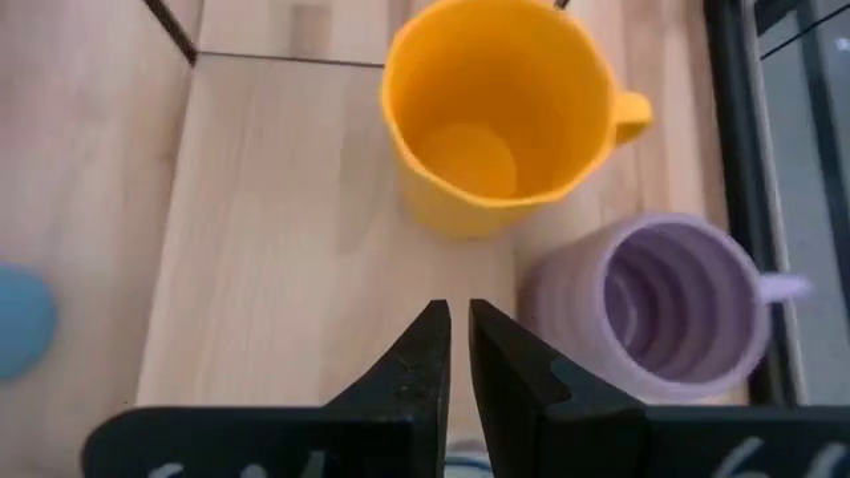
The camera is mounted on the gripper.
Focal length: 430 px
Input: How far across, left or right, is the lavender mug at (678,306) from the jaws? Measure in cm.
Output: 12.8 centimetres right
Input: Say how far the tool tip is from the orange mug at (498,113). Measure in cm.
Output: ~14.7 centimetres
Input: Give the along-axis distance from the fingertip plane to the lavender mug at (678,306). Measure in cm.
Output: ~10.9 centimetres
